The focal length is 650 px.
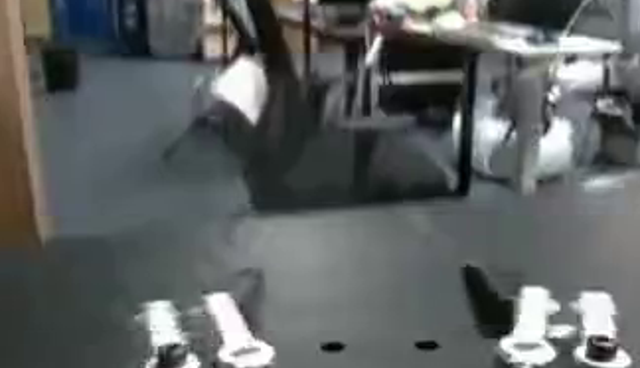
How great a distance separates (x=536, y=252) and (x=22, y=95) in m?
0.76

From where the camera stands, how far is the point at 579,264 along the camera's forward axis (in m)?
0.51

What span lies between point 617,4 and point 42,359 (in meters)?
2.07

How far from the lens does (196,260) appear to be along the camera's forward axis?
52.7 centimetres

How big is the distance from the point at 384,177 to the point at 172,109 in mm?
3041

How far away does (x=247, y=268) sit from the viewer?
51.4 centimetres

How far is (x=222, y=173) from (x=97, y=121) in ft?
4.47

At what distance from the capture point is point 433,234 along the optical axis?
56.8 centimetres

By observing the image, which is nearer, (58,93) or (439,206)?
(439,206)

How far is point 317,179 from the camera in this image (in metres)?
1.63

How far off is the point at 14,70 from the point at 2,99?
0.08m

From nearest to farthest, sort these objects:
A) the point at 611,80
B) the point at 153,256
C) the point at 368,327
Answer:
1. the point at 368,327
2. the point at 153,256
3. the point at 611,80

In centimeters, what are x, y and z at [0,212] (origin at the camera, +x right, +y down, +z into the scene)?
(-52.5, 4.5, 109.1)

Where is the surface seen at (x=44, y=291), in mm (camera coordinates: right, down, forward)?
(-201, 77, 488)

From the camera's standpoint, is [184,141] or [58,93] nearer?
[184,141]

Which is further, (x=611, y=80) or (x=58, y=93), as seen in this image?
(x=58, y=93)

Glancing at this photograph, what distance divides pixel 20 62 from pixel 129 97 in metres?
3.93

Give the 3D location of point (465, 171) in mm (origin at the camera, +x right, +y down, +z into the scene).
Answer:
(637, -60, 2847)

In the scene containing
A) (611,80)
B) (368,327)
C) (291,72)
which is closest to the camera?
(368,327)

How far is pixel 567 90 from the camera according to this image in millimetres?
2165

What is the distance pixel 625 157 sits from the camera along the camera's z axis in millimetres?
3172

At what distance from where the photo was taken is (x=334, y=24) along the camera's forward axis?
7.896ft

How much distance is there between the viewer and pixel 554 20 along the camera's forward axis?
185.5 centimetres
